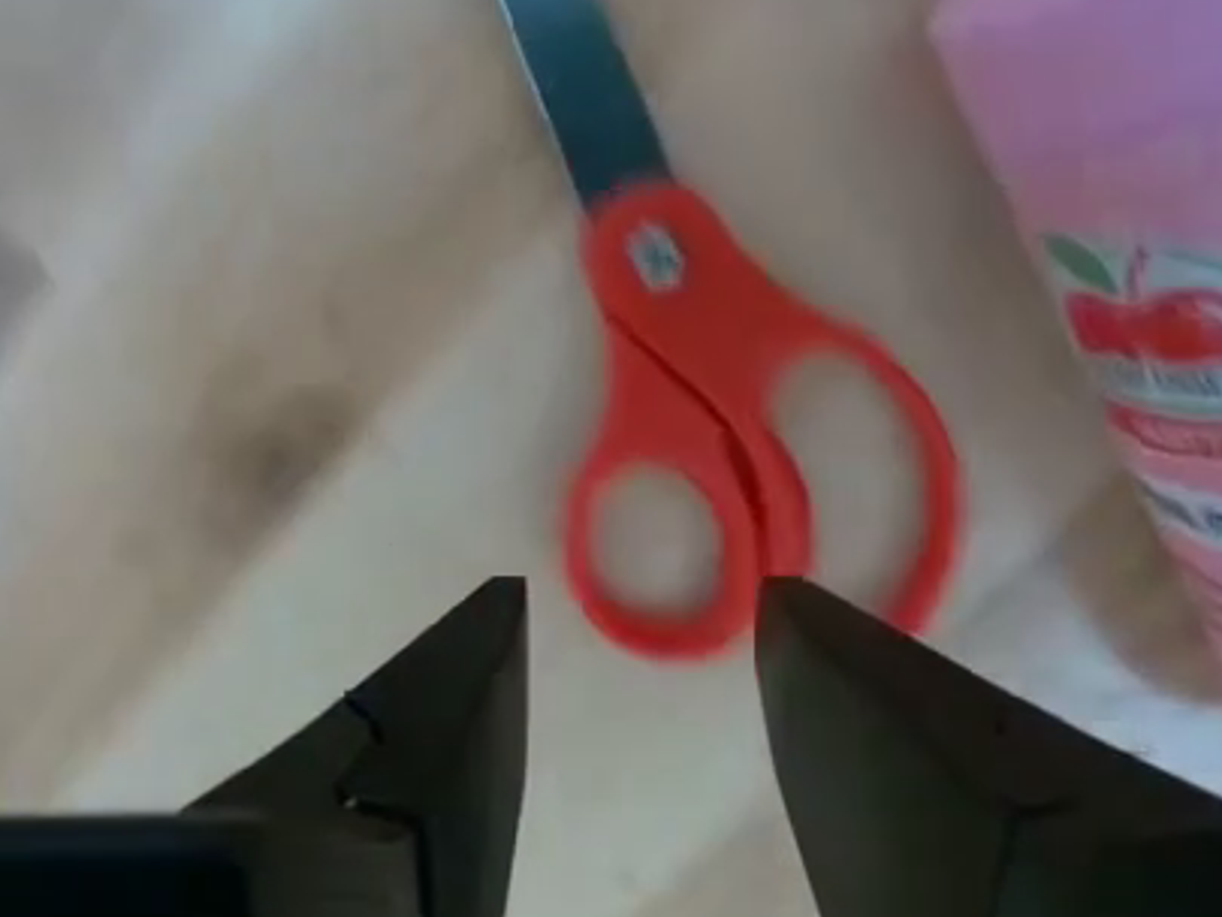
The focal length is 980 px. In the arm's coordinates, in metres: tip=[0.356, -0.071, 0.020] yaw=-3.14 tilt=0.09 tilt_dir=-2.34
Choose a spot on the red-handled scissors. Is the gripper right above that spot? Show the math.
Red-handled scissors: at (698, 444)
Going straight down, the gripper lands at: (624, 523)
Error right in the picture ≈ 0.010 m
Error up in the picture ≈ 0.013 m
Picture right, in the arm's axes = (cos(yaw), sin(yaw)) = (cos(-3.14), sin(-3.14)) = (-1.000, -0.002)
Picture up, in the arm's axes = (-sin(yaw), cos(yaw)) = (0.002, -1.000)
Move = error right · picture right + error up · picture up = 0.010 · (-1.000, -0.002) + 0.013 · (0.002, -1.000) = (-0.010, -0.013) m
Goal = tip + move = (0.356, -0.071) + (-0.010, -0.013) = (0.346, -0.084) m
Length of the move = √((-0.010)² + (-0.013)²) = 0.016 m
Lined up (within 0.02 m)? 0.016 < 0.02, so yes
